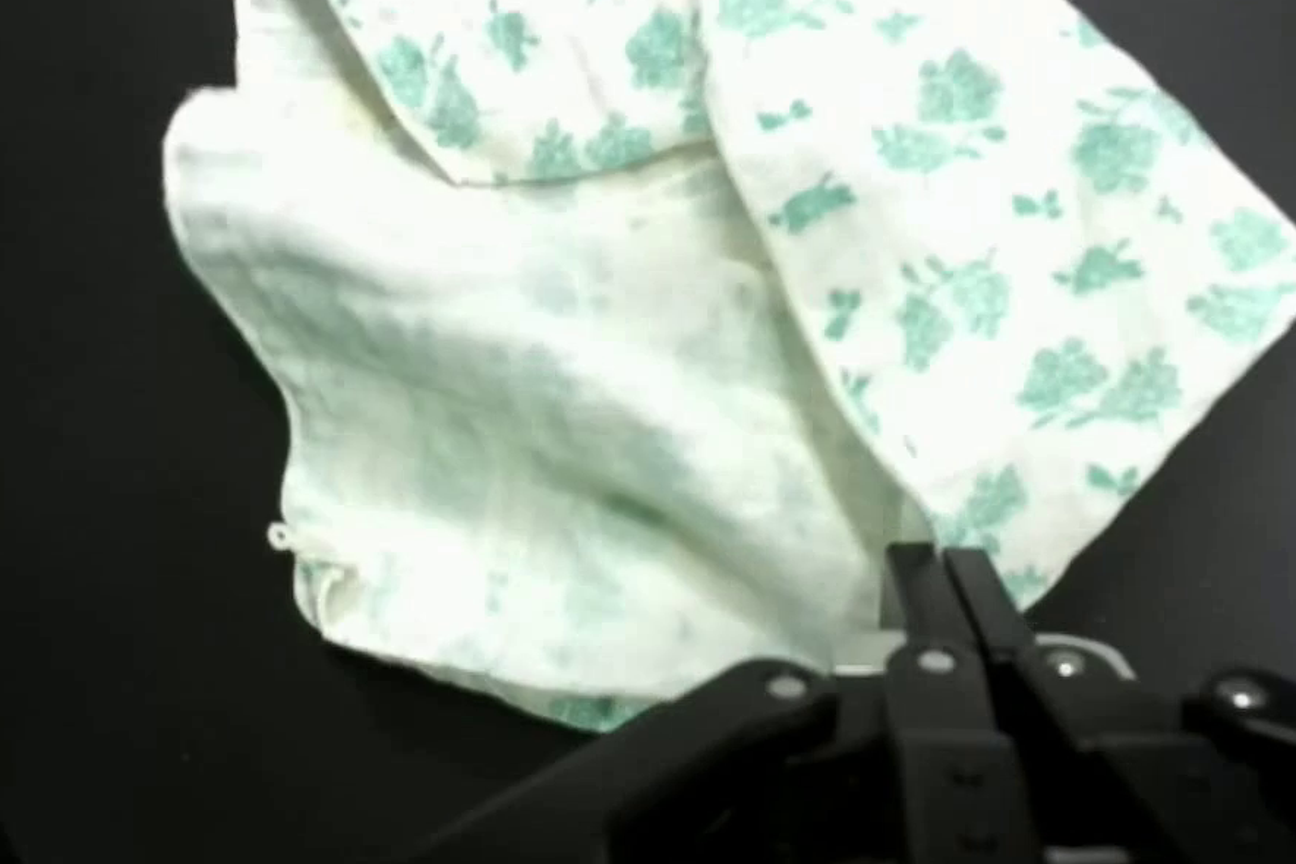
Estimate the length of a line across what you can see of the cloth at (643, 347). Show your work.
Physical size ≈ 18.8 cm
Edge pixels: (254, 347), (1265, 347)
Size in pixels = 1265 - 254 = 1011 px
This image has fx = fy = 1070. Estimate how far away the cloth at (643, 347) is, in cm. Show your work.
Depth = focal length · physical size / size in pixels = 1070 · 18.8 / 1011 = 19.9 cm
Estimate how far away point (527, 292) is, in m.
0.201
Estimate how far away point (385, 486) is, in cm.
21.3
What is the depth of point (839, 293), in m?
0.189
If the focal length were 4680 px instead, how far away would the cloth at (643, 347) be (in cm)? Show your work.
Depth = focal length · physical size / size in pixels = 4680 · 18.8 / 1011 = 87.0 cm
